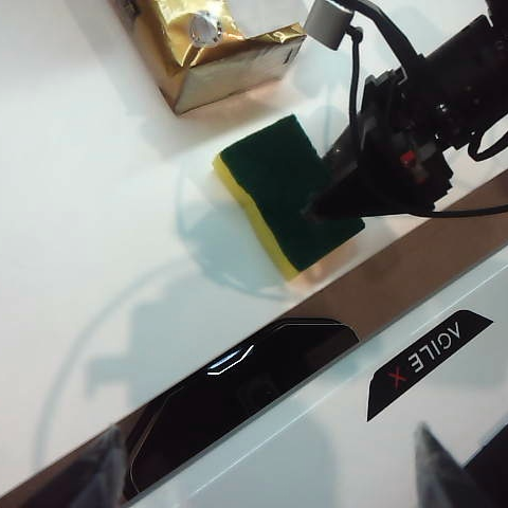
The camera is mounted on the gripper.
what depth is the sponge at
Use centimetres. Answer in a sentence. The photo places the sponge at a depth of 34.6 cm.
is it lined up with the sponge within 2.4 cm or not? No
